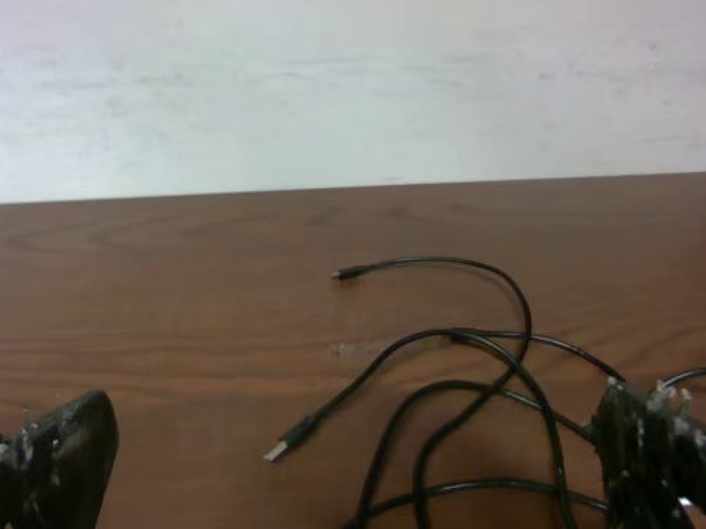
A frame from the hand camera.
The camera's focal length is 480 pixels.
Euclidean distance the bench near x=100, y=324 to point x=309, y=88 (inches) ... 13
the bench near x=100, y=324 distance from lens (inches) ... 15
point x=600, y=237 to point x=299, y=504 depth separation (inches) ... 9
